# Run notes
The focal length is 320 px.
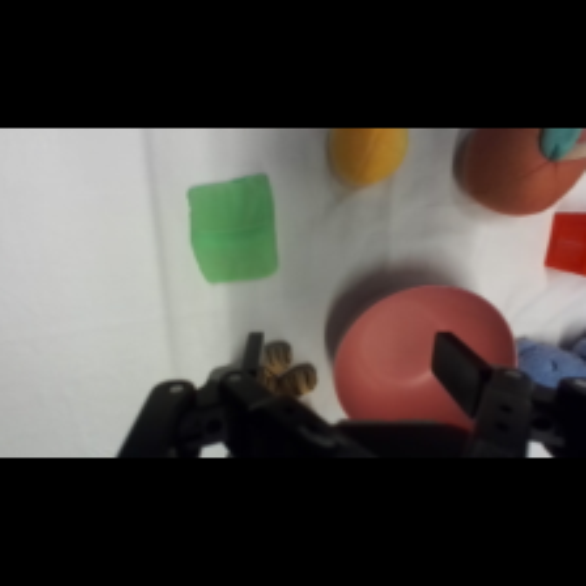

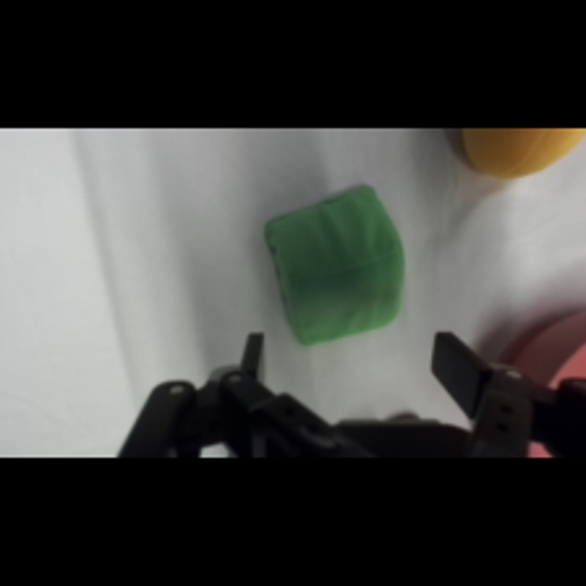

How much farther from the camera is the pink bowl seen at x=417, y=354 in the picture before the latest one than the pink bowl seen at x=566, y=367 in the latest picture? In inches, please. 6.9 inches
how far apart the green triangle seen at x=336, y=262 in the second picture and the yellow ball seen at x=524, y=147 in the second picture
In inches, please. 4.8 inches
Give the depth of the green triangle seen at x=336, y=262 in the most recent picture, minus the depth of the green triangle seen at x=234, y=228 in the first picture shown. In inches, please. -3.5 inches
